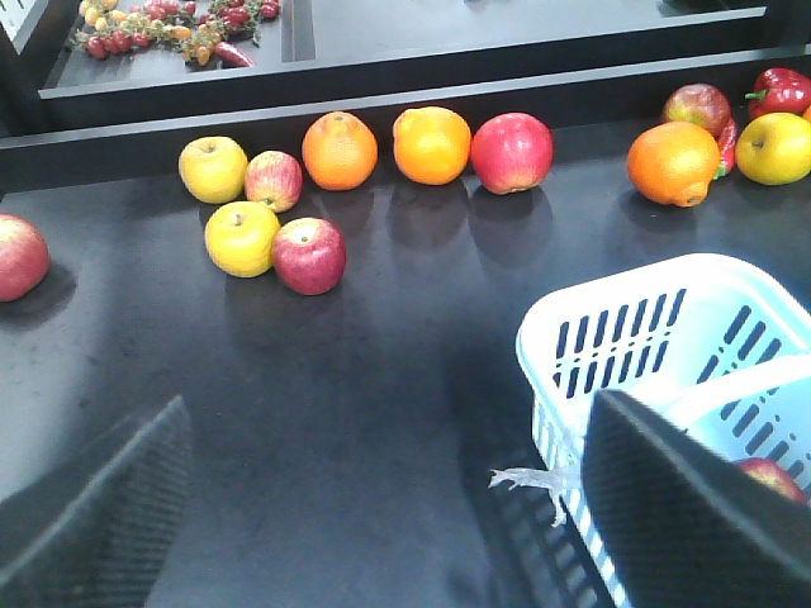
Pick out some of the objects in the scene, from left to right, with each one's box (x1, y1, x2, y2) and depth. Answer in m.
- yellow apple: [179, 136, 248, 204]; 0.728 m
- yellow apple: [204, 201, 280, 277]; 0.647 m
- red chili pepper: [214, 42, 256, 67]; 0.981 m
- red apple: [245, 151, 303, 213]; 0.717 m
- red apple: [272, 218, 347, 295]; 0.623 m
- orange fruit: [302, 111, 378, 190]; 0.726 m
- orange fruit: [393, 106, 471, 185]; 0.718 m
- red apple: [470, 113, 554, 195]; 0.694 m
- white plastic basket: [516, 253, 811, 608]; 0.508 m
- orange fruit: [627, 122, 721, 206]; 0.667 m
- red apple: [661, 84, 732, 138]; 0.736 m
- red chili pepper: [713, 118, 738, 180]; 0.750 m
- yellow apple: [735, 113, 811, 185]; 0.682 m
- red apple: [736, 457, 808, 504]; 0.425 m
- red chili pepper: [745, 67, 811, 119]; 0.751 m

